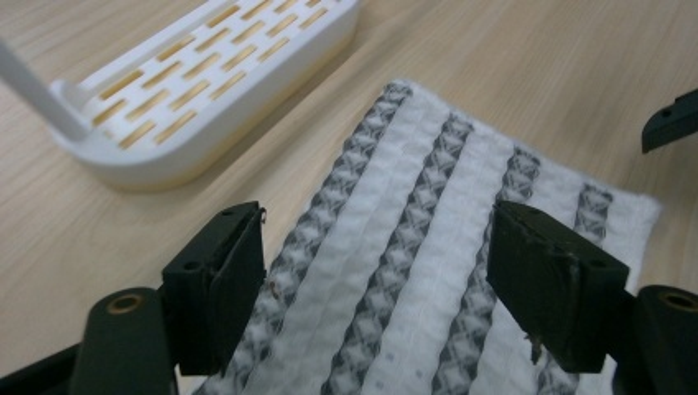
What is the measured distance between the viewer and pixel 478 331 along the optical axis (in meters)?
0.137

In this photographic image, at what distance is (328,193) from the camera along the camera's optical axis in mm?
158

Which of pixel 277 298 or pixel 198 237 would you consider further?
pixel 277 298

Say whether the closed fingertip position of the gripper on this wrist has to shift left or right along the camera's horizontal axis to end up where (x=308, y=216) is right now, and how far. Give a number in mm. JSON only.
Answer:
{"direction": "left", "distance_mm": 27}

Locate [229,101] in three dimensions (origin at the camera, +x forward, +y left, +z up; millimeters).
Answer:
(147, 49, 40)

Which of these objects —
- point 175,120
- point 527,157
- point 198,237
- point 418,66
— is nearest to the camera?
point 198,237

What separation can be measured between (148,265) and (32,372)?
8.5cm

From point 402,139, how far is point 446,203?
0.037 m

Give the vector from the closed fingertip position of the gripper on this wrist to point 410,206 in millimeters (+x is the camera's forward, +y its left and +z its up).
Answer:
(44, -17, 4)

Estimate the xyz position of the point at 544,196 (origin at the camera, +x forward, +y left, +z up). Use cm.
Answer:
(16.6, -9.1, 0.1)

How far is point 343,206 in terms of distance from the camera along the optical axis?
0.156 meters

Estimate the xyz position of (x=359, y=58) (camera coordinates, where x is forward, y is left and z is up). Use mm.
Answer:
(197, -6, 77)

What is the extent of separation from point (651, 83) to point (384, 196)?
0.185 meters

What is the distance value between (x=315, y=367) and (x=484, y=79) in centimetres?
17.0

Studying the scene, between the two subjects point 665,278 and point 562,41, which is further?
point 562,41

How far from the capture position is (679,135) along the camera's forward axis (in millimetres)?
152

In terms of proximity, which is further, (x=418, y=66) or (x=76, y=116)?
(x=418, y=66)

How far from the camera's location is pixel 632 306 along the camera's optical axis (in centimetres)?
6.3

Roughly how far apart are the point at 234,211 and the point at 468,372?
0.337ft

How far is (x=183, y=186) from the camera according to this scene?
154mm

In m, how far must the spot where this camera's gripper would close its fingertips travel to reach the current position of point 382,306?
0.042

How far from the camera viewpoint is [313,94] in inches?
7.20

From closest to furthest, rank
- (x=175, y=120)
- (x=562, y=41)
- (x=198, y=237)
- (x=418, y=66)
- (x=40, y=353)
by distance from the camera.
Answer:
(x=198, y=237)
(x=40, y=353)
(x=175, y=120)
(x=418, y=66)
(x=562, y=41)

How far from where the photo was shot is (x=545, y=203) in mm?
164

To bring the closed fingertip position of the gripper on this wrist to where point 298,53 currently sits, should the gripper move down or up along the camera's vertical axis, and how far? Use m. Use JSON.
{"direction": "up", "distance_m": 0.075}

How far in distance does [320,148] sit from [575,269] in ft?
0.401

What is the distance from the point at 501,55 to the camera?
21.0cm
